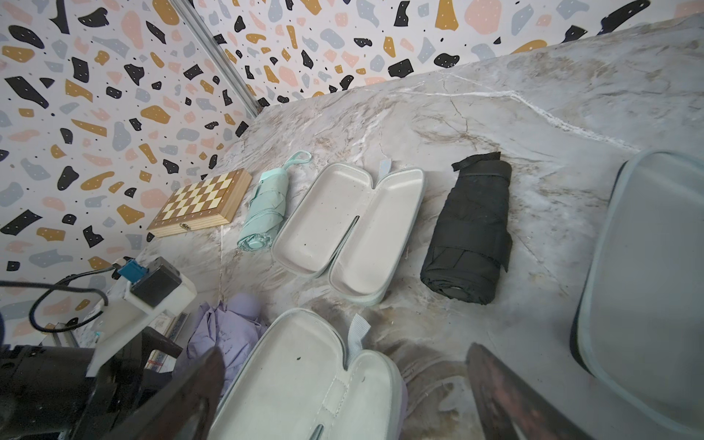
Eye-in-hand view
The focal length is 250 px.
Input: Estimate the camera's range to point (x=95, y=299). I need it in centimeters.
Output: ~58.8 cm
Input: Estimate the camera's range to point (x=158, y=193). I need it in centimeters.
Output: ~67.0 cm
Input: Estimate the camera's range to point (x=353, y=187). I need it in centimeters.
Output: ~38.8 cm
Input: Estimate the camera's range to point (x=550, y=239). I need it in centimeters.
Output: ~23.4 cm
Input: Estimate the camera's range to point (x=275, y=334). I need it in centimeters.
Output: ~25.9 cm
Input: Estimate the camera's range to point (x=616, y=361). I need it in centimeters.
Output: ~15.2 cm
